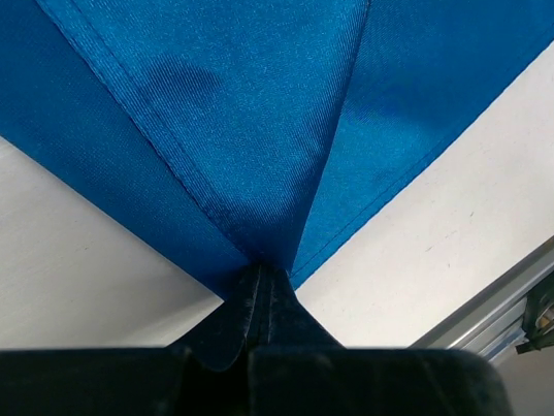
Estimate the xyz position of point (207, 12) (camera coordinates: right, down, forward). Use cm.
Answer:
(-1.7, -4.7, 10.1)

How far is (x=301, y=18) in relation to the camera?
113 mm

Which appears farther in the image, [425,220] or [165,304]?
[425,220]

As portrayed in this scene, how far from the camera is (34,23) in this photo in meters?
0.086

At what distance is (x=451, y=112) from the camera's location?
160 mm

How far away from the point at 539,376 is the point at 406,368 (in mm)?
525

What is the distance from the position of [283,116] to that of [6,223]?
80 mm

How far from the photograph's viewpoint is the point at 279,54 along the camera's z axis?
115mm

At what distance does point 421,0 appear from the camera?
127mm

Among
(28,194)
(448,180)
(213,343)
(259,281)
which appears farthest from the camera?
(448,180)

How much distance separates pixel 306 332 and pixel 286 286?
3.5 cm

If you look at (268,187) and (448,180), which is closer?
(268,187)

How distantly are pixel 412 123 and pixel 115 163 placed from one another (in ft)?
0.346

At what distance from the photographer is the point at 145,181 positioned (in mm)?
113

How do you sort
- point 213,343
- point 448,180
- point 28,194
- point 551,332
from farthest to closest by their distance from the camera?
1. point 551,332
2. point 448,180
3. point 28,194
4. point 213,343

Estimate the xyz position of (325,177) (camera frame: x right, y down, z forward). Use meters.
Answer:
(0.017, -0.011, 0.144)

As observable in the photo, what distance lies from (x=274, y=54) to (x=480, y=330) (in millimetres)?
264

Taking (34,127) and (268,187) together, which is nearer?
(34,127)

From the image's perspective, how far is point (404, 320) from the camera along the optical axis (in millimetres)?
225

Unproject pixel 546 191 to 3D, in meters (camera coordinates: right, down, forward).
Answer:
(0.160, -0.010, 0.236)

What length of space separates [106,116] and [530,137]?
0.645 ft

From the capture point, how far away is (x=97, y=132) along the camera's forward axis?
10.2 cm

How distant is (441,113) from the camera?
0.514 feet
